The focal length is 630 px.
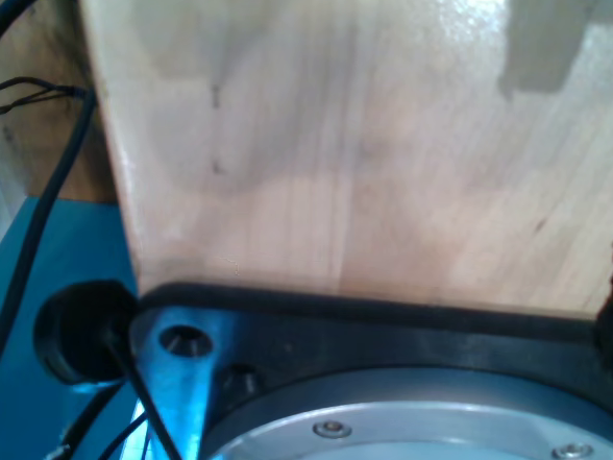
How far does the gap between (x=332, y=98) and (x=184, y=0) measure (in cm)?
2.6

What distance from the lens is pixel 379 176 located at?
0.110 metres

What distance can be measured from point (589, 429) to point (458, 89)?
0.273 feet

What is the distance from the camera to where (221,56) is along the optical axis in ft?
0.316

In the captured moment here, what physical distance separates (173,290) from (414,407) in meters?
0.056

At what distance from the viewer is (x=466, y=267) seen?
4.91 inches

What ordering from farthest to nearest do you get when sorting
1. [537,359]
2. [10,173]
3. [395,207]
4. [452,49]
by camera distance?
[10,173], [537,359], [395,207], [452,49]

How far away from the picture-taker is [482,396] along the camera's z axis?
131 millimetres

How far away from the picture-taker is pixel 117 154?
0.363 ft

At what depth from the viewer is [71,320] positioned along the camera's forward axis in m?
0.144

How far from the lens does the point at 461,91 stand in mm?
98

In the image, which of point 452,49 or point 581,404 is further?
point 581,404

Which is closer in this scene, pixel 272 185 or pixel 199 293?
pixel 272 185

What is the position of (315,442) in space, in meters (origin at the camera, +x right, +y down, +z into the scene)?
(0.002, 0.048, 0.144)

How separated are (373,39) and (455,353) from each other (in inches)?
2.82

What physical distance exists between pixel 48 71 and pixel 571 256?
102.4 cm

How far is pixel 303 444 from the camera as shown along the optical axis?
0.145 meters

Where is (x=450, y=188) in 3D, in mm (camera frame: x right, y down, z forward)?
(25, -7, 111)

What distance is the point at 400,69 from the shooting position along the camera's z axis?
0.096 metres

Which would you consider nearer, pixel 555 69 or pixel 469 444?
pixel 555 69

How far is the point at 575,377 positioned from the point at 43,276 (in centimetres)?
106.9

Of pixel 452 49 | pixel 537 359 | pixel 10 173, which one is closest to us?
pixel 452 49

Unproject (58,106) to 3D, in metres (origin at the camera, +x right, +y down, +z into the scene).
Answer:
(-0.408, -0.202, 1.054)
